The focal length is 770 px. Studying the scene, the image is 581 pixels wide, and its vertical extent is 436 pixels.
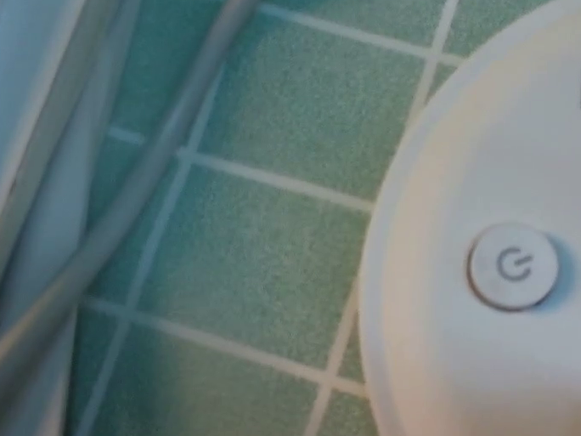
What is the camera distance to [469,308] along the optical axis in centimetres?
13.0

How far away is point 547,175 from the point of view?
13.3 cm

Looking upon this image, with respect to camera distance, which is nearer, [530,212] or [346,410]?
[530,212]

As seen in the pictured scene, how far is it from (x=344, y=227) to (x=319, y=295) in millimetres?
16

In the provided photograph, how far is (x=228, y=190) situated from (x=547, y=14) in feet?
0.252

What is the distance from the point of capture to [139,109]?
0.602 feet

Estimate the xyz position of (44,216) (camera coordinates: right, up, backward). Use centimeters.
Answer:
(-5.2, 0.0, -17.0)

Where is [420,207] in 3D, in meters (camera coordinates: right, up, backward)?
(0.023, 0.002, -0.138)

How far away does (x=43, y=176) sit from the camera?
0.170 metres

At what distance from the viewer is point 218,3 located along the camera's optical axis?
0.186 meters

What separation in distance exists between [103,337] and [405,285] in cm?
7.2

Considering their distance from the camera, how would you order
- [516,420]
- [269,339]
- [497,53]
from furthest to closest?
[269,339], [497,53], [516,420]

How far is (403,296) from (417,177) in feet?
0.073

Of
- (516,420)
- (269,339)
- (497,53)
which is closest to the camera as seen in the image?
(516,420)

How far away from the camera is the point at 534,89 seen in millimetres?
138

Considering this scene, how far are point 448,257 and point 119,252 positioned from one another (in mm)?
78

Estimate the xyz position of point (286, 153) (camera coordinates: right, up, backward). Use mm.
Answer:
(-1, 15, -175)

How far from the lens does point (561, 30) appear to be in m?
0.142

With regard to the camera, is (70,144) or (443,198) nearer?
(443,198)

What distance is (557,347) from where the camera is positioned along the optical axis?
126 millimetres

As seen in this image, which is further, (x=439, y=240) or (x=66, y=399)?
(x=66, y=399)

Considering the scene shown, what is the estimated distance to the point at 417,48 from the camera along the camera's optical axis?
176 millimetres
